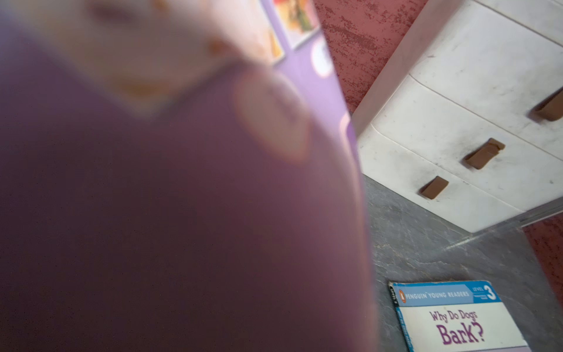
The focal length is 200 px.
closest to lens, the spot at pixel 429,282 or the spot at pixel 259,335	spot at pixel 259,335
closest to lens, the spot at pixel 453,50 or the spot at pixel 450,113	spot at pixel 453,50
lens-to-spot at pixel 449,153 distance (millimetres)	282
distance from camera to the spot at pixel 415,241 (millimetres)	301
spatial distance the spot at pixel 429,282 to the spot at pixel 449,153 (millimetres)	166
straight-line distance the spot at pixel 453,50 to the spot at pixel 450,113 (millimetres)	70
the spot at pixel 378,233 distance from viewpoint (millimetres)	288
